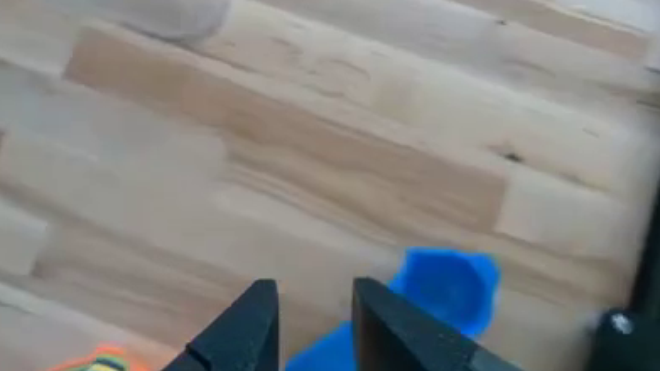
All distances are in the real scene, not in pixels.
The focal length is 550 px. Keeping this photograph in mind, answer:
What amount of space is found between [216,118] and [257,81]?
3.6 cm

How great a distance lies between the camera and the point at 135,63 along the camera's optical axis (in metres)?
0.342

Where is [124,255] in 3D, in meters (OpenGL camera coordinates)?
(-0.126, -0.043, -0.320)

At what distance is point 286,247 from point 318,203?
1.33 inches

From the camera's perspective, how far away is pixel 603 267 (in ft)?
1.164

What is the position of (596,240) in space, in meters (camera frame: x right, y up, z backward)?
(0.164, -0.035, -0.358)

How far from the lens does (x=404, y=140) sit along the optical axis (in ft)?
1.163

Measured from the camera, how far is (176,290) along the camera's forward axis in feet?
1.051

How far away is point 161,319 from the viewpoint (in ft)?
1.037

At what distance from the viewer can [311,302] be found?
32.9 centimetres

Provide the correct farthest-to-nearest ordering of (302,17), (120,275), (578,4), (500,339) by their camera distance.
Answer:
(578,4)
(302,17)
(500,339)
(120,275)

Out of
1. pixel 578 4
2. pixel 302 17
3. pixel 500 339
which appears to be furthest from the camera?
pixel 578 4

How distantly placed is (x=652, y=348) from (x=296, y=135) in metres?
0.235

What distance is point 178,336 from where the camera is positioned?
316 mm

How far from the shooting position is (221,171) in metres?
0.337

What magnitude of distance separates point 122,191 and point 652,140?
338mm

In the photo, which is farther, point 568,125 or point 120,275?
point 568,125

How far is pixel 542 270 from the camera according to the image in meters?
0.350

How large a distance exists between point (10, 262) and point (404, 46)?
283 mm

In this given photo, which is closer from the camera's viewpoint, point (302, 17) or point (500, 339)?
point (500, 339)

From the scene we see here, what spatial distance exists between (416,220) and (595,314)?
0.122 m

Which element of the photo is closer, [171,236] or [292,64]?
[171,236]

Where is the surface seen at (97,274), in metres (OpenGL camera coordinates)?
(-0.142, -0.054, -0.316)
